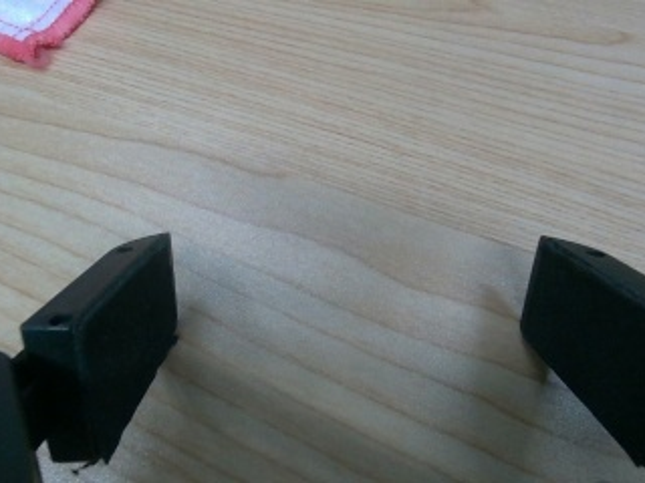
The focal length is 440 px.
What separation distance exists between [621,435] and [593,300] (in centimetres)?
2.1

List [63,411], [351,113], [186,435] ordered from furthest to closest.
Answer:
[351,113], [186,435], [63,411]

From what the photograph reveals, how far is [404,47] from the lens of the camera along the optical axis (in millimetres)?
145

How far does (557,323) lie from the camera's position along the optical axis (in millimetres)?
81

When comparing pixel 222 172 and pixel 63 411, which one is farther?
pixel 222 172

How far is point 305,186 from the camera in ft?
0.389

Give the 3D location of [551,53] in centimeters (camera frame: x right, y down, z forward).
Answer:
(7.5, -6.2, 14.5)

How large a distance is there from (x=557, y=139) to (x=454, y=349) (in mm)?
72

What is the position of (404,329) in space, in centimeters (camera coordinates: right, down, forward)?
(1.9, 2.0, 10.1)

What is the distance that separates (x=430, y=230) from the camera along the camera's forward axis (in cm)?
11.4

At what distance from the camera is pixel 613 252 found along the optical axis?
112 mm

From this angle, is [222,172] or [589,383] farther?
[222,172]

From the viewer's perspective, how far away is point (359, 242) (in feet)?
0.365

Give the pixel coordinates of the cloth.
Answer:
(9, 21)

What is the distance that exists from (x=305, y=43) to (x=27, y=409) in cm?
13.0

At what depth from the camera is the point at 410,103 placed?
0.133m

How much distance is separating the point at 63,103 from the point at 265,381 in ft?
0.346

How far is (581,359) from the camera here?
0.076 m
